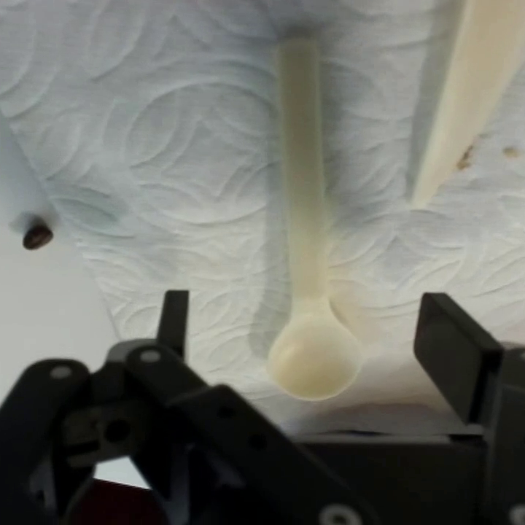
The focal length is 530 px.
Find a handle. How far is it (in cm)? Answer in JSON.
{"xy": [297, 53], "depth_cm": 12.2}
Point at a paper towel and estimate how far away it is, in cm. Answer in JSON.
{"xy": [129, 81], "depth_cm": 12.8}
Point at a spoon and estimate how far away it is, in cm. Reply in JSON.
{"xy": [313, 358], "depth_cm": 19.4}
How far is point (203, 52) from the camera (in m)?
0.12
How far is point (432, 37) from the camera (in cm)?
12.0
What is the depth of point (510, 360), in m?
0.12
